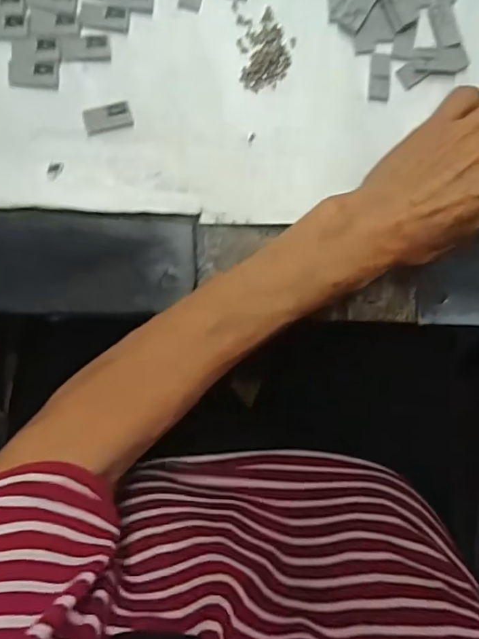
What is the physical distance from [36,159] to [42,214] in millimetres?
37

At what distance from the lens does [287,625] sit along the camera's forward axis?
0.243 meters

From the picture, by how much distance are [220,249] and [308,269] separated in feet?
0.247

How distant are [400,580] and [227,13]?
0.331 m

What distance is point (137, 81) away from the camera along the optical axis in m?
0.297

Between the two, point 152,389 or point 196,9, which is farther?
point 196,9

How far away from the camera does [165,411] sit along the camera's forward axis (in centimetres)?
25.4

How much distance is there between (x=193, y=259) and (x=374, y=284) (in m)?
0.115

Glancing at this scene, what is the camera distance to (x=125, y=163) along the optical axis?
0.301m

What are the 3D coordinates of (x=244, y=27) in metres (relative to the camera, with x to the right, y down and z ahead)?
(0.003, -0.178, 0.296)

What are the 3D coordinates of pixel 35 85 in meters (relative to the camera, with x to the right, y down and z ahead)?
(-0.119, -0.138, 0.295)

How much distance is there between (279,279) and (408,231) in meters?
0.069

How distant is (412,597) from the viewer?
25.6 cm

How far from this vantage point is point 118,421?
248mm

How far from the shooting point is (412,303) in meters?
0.316

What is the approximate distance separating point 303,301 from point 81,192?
15.0 centimetres

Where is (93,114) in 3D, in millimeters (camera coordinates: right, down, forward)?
(-86, -122, 298)

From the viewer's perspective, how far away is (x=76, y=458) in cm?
24.3

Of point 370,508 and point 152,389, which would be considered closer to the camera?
point 152,389

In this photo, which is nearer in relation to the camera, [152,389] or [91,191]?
[152,389]

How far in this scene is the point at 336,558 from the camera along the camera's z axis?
0.279m
